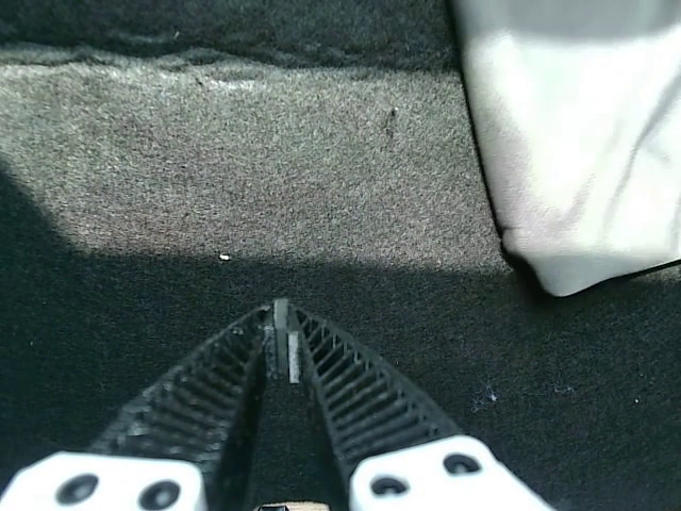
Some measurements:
1. So how far away from us is the spot at (360,33) in this picture? (in mm) A rough figure will do.
The depth is 183 millimeters.
2. What's the camera's distance to the spot at (617,389)? (in mm) A rough figure will do.
Estimated at 217 millimeters.
3. Taking 300 millimeters as the threshold, is the spot at (510,126) beyond it from the camera? (yes/no)
no
